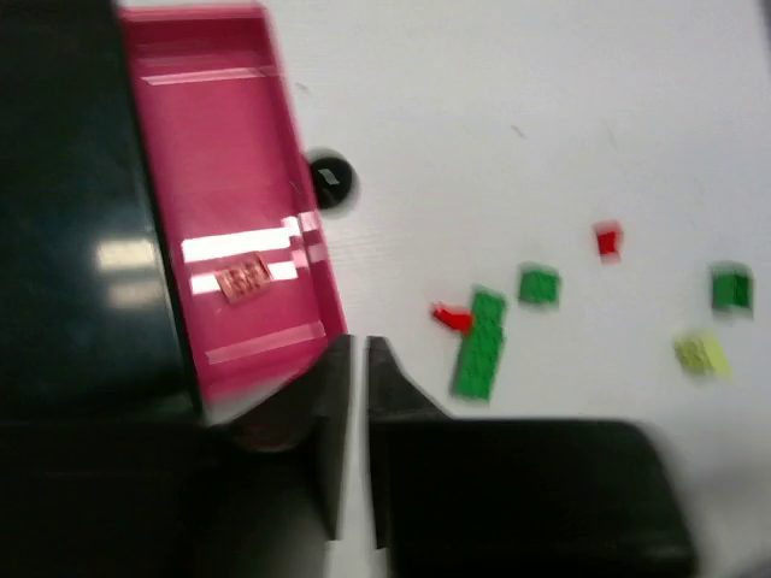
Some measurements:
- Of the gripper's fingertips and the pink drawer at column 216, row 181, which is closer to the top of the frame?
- The pink drawer at column 216, row 181 is closer to the top edge than the gripper's fingertips.
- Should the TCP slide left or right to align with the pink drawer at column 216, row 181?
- Left, judging by the image.
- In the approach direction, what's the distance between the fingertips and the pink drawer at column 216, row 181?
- Still 0.107 m.
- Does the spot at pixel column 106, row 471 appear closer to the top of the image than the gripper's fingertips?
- No.
